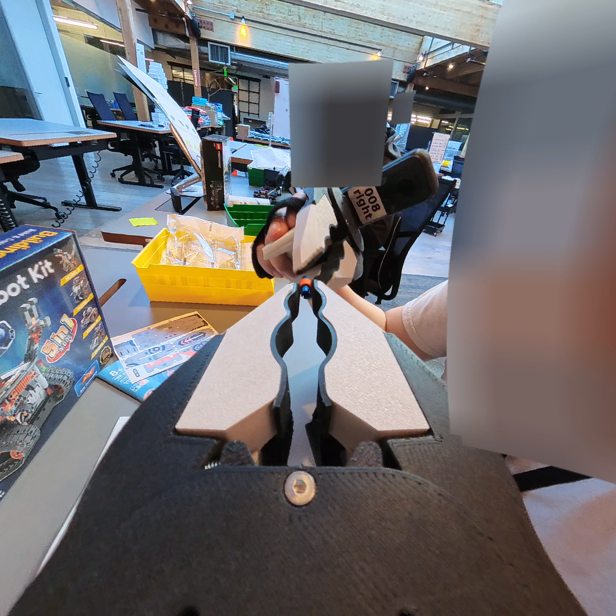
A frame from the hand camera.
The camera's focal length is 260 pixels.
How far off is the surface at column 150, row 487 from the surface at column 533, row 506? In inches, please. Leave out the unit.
14
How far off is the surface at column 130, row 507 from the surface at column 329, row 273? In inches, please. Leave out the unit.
6
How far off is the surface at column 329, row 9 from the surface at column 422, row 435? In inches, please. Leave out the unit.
271
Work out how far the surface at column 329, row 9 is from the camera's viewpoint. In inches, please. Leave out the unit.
178
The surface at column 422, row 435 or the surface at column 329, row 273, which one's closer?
surface at column 422, row 435
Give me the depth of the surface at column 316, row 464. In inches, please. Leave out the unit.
14
